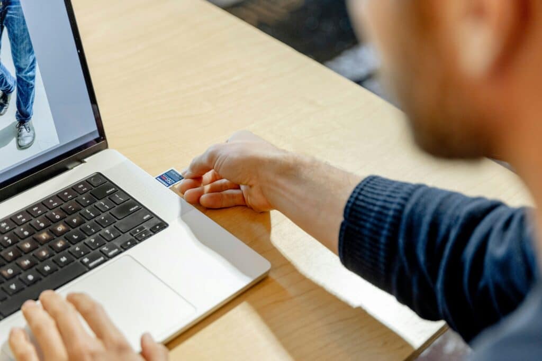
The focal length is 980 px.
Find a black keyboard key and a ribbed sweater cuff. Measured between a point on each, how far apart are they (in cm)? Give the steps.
Black keyboard key: at (133, 221), depth ≈ 103.1 cm
Ribbed sweater cuff: at (373, 228), depth ≈ 98.9 cm
Difference in the image plane ≈ 24.7 cm
Depth difference = 103.1 − 98.9 = 4.2 cm
Straight-line distance = √(difference in the image plane² + depth difference²) = √(24.7² + 4.2²) = 25.1 cm
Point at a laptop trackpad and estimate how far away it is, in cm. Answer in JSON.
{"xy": [135, 299], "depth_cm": 96.0}
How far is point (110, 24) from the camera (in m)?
1.394
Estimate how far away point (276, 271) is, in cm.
102.2
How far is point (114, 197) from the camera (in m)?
1.051
